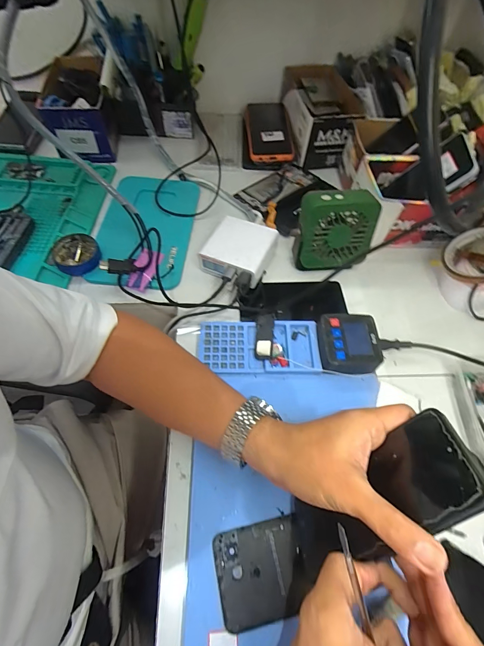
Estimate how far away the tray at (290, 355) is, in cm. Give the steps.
Edge pixels: (197, 347), (318, 347)
True size: about 15.3 cm
Size in pixels = 318 - 197 = 121 px
Focal length: about 320 px
Depth = focal length * true size / size in pixels = 320 * 15.3 / 121 = 40.5 cm
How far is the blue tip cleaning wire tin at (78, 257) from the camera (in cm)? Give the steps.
Edge pixels: (49, 256), (101, 255)
True size: about 7.5 cm
Size in pixels = sqrt((101 - 49)^2 + (256 - 255)^2) = 52 px
Depth = focal length * true size / size in pixels = 320 * 7.5 / 52 = 46.2 cm
